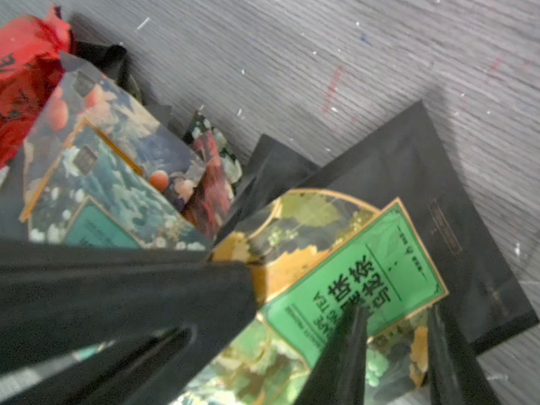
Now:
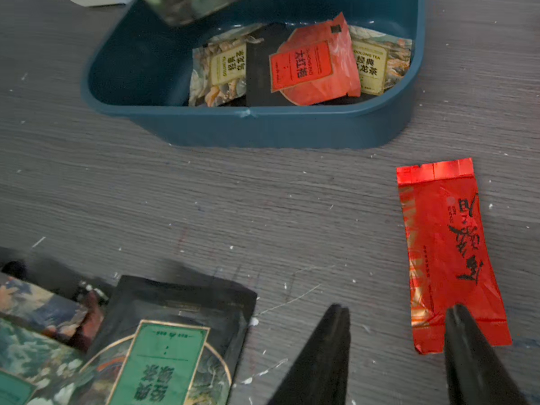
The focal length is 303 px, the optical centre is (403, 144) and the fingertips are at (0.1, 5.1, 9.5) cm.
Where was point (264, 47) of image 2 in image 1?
out of view
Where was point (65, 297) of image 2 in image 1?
[174, 133]
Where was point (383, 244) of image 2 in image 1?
out of view
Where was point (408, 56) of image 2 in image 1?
out of view
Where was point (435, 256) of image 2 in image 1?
out of view
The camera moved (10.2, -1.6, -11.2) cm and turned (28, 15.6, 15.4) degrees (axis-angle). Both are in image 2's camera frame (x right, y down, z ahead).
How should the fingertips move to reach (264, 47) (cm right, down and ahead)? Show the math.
In image 1: out of view, so can't triangulate
Depth by eye ≈ 24.0 cm
Right of the camera ≈ -11.0 cm
Down from the camera ≈ -7.1 cm
From the fingertips = (right, down, depth) - fingertips = (-11.0, -7.1, 24.0) - (0.1, 5.1, 9.5) = (-11.1, -12.2, 14.5) cm
Between the fingers? no
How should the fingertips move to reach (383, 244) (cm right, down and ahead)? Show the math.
In image 1: out of view, so can't triangulate
Depth by eye ≈ 20.1 cm
Right of the camera ≈ -1.3 cm
Down from the camera ≈ 6.2 cm
From the fingertips = (right, down, depth) - fingertips = (-1.3, 6.2, 20.1) - (0.1, 5.1, 9.5) = (-1.4, 1.1, 10.6) cm
Between the fingers? no
